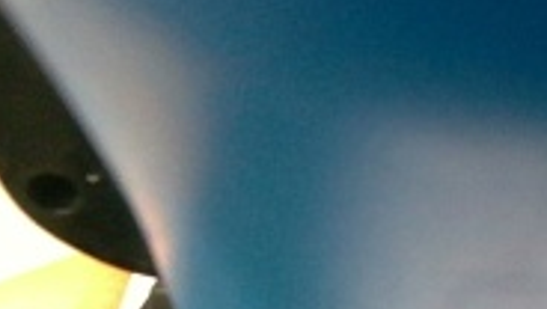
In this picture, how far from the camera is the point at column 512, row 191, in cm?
4.5 cm
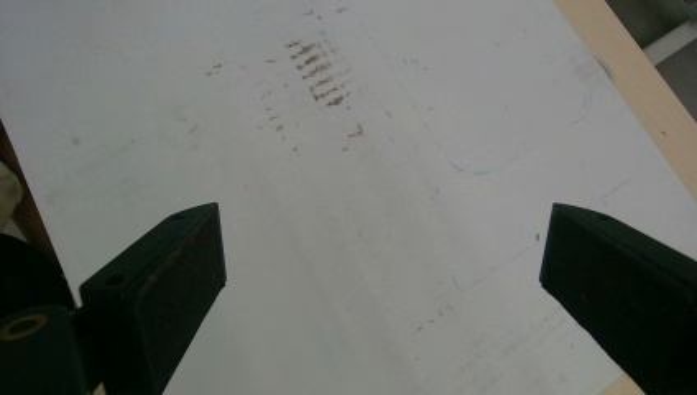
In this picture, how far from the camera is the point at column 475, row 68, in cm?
33.8 cm
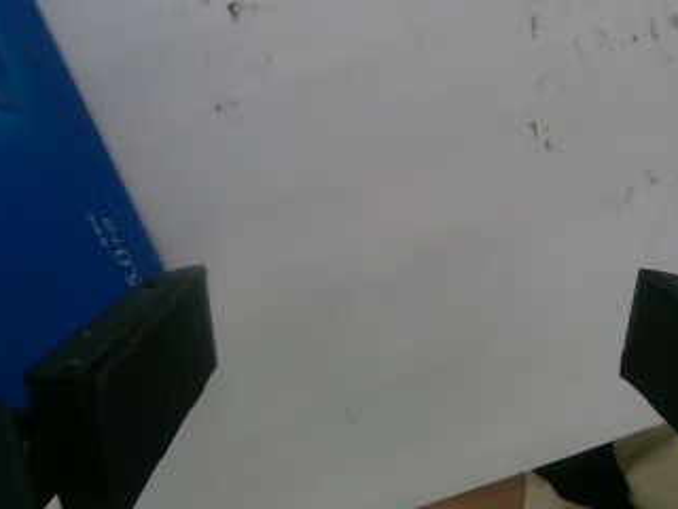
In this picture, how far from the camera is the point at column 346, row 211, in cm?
21.8 cm
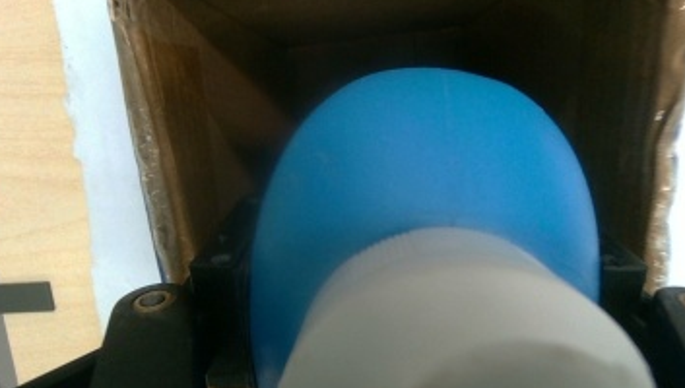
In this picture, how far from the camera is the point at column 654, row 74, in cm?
7.6 cm
